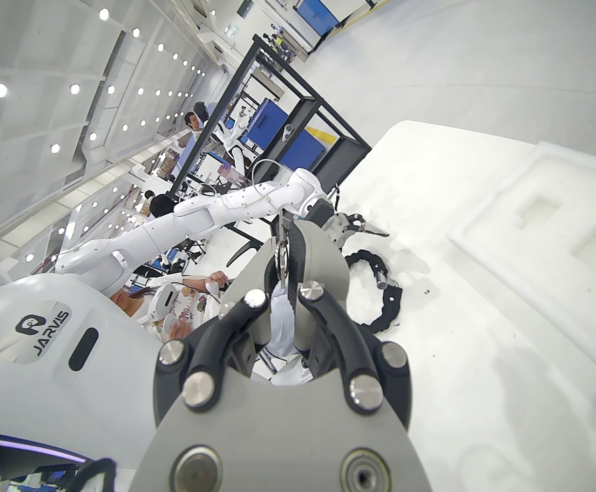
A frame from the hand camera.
### What is the depth value of the spot at pixel (x=463, y=307), in centimetres? Format: JSON
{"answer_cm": 33.4}

### How far away does the spot at pixel (x=467, y=113) sit from the point where this was shot, in centimetres? Format: JSON
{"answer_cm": 114.8}

### What's the depth of the spot at pixel (x=276, y=158) in this frame, in centimetres? Format: JSON
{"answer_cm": 105.9}

### The spot at pixel (x=309, y=190) or the spot at pixel (x=199, y=291), farther from camera? Format: JSON
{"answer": "spot at pixel (x=199, y=291)"}

### What depth does the camera see the spot at pixel (x=395, y=17) at, in centimetres? Format: JSON
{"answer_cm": 243.0}

### Checking: how far is the spot at pixel (x=136, y=71) from my camera right now, in centimetres? Format: JSON
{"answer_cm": 367.6}

### need distance the spot at pixel (x=276, y=158) to the spot at pixel (x=467, y=113)
(Unit: centimetres) Format: JSON
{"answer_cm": 109.2}

